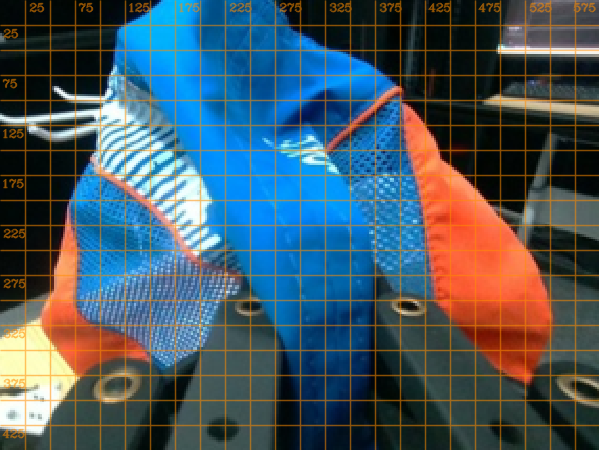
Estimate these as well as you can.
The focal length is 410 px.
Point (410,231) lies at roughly 10.8 centimeters from the camera.
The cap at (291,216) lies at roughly 7.3 centimeters from the camera.
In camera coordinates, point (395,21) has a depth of 191.6 centimeters.
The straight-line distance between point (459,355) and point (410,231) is 4.8 centimeters.
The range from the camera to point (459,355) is 6.3 centimeters.
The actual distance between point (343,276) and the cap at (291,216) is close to 1.5 centimeters.
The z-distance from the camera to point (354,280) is 7.7 centimeters.
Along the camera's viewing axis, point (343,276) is 7.5 centimeters out.
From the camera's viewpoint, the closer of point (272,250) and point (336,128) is point (272,250).
